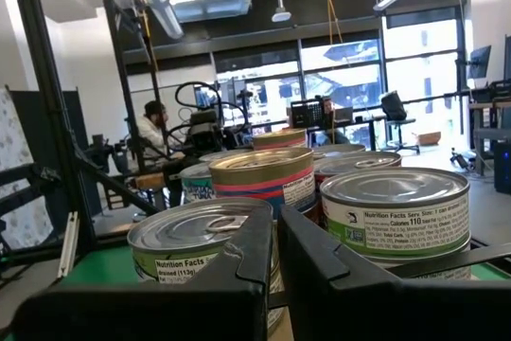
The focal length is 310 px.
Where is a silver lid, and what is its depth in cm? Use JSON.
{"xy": [385, 181], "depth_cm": 23.6}
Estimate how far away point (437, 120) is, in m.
5.025
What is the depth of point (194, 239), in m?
0.180
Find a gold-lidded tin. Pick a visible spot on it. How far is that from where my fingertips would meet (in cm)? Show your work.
Where the fingertips would meet: pixel (281, 223), depth ≈ 10.9 cm
Gold-lidded tin: pixel (288, 137), depth ≈ 43.4 cm
Forward = object depth − fingertip depth = 43.4 − 10.9 = 32.5 cm
Right of the fingertips ≈ 4.1 cm
Down from the fingertips ≈ -6.5 cm
Straight-line distance = √(forward² + right² + down²) = √(32.5² + 4.1² + (-6.5)²) = 33.4 cm
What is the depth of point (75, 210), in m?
0.722
